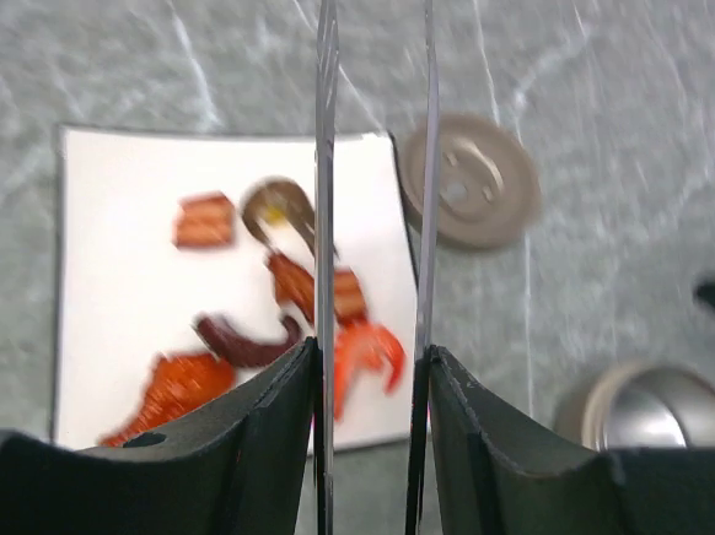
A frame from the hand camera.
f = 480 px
Q1. Which one is closer to the fingertips here, the greyish-brown lid or the white plate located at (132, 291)?
A1. the white plate

